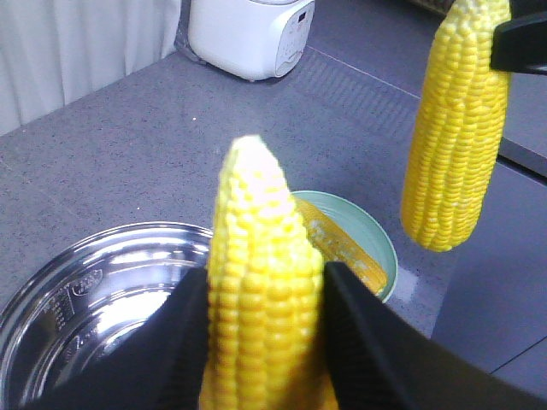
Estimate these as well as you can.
**Question:** What distance is the white rice cooker near (249, 29) from the camera at? Tell me briefly.
**Answer:** It's about 75.6 centimeters away.

**Question:** Estimate the camera's range to point (59, 366). Tell me briefly.
**Answer:** Looks like 34.9 centimeters.

**Question:** How far do you reckon point (302, 200) is from the white rice cooker near (249, 29)? Tell me briefly.
**Answer:** roughly 37.2 centimeters

